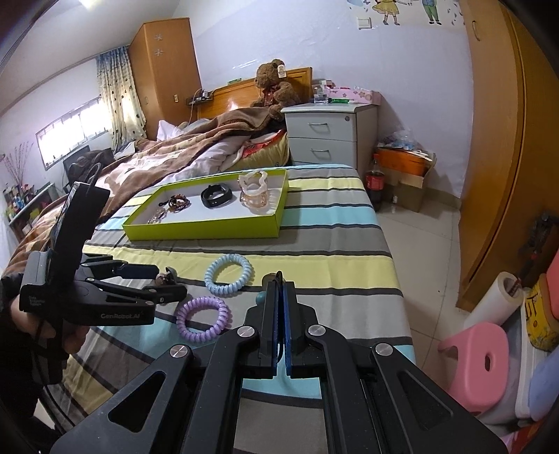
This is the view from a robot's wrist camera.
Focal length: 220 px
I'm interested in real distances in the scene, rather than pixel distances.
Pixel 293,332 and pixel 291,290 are 33 mm apart.
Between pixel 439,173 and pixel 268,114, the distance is 1122 mm.
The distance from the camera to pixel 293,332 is 77 mm.
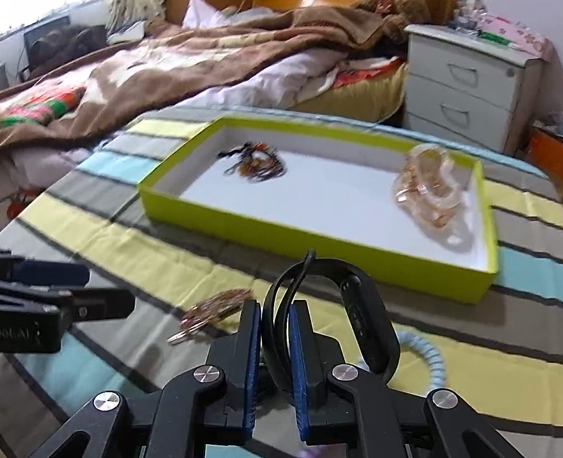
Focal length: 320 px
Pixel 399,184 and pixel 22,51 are 2843 mm apart.
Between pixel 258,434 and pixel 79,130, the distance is 694 mm.
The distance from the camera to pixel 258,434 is 142 mm.
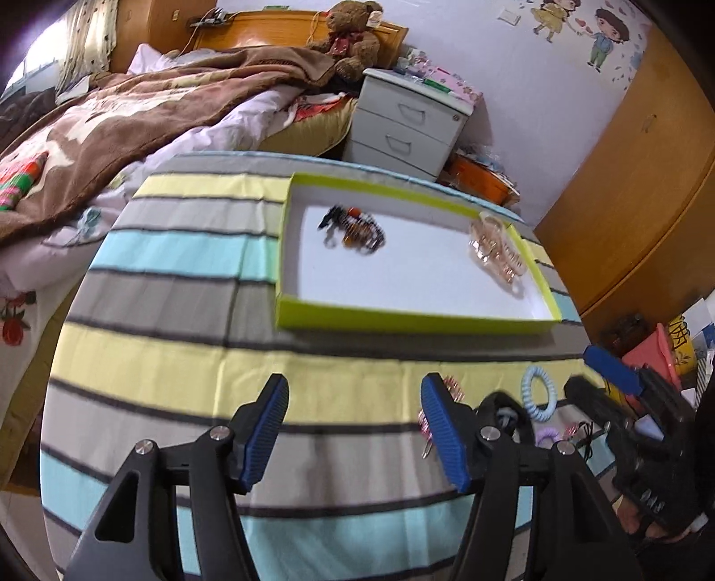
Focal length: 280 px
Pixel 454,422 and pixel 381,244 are 198 mm apart.
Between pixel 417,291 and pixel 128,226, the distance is 283 mm.
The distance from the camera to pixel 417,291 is 233 mm.
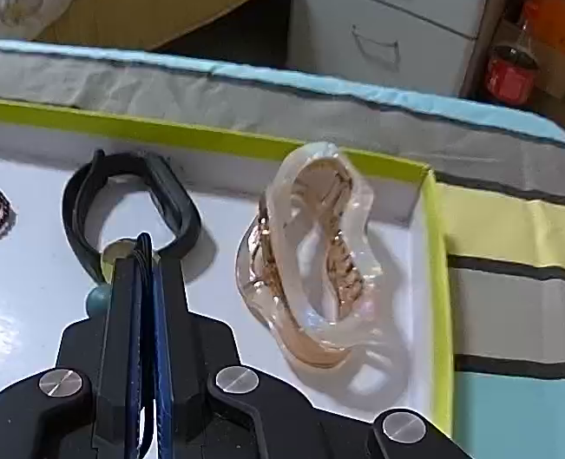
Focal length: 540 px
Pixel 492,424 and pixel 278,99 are 208 mm apart.
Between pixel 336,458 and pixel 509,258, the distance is 201 mm.
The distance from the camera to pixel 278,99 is 303 mm.
